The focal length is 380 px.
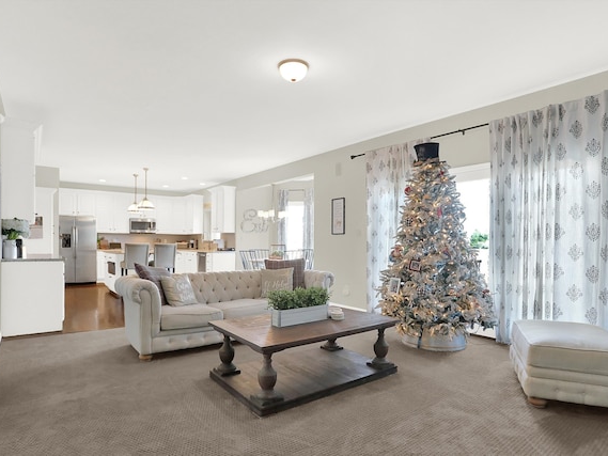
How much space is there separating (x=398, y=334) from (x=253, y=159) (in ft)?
14.4

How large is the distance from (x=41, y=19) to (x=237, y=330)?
265 cm

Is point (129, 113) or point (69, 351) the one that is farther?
point (129, 113)

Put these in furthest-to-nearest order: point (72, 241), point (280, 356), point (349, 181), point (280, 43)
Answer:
point (72, 241) → point (349, 181) → point (280, 356) → point (280, 43)

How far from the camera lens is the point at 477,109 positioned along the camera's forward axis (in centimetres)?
460

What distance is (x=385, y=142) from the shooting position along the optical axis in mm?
5695

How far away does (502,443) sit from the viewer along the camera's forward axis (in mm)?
2201

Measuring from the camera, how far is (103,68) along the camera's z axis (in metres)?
3.43

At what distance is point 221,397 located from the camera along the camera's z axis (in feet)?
9.00

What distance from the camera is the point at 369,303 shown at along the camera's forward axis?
223 inches

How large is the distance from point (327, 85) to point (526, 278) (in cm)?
286

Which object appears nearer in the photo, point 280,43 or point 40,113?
point 280,43

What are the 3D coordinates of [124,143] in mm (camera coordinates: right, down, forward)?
(-2882, -1353, 6045)

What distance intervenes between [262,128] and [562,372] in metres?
4.33

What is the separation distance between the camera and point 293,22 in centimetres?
275

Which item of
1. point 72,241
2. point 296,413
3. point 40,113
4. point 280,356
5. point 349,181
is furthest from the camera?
point 72,241

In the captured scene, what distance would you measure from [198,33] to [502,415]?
11.3ft

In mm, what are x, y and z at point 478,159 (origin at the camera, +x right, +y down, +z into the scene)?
(2067, -813, 4597)

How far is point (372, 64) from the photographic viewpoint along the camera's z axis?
3.43 m

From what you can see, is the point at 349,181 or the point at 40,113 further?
the point at 349,181

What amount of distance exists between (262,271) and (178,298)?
125 cm

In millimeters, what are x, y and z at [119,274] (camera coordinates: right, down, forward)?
(-3850, 979, 7839)

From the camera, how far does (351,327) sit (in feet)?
10.1
